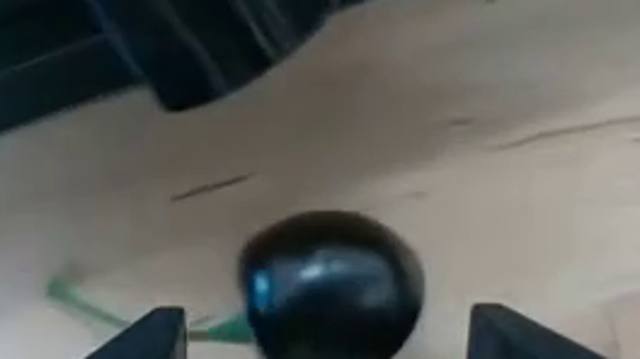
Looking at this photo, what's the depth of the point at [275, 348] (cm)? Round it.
10 cm.

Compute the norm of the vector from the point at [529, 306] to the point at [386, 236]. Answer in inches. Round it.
1 in.

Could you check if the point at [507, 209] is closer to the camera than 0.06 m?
No.

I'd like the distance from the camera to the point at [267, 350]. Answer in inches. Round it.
4 in.

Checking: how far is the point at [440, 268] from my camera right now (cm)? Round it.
12 cm.

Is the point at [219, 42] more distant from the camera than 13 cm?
No.

